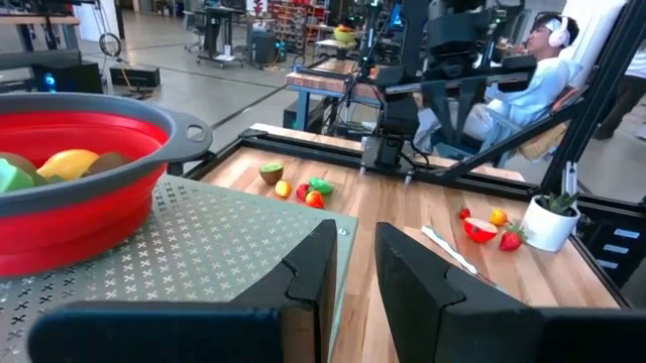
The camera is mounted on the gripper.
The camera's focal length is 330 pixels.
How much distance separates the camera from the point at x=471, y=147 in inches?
80.8

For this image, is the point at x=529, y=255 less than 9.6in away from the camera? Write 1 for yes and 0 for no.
0

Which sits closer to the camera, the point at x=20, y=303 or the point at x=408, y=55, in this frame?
point at x=20, y=303

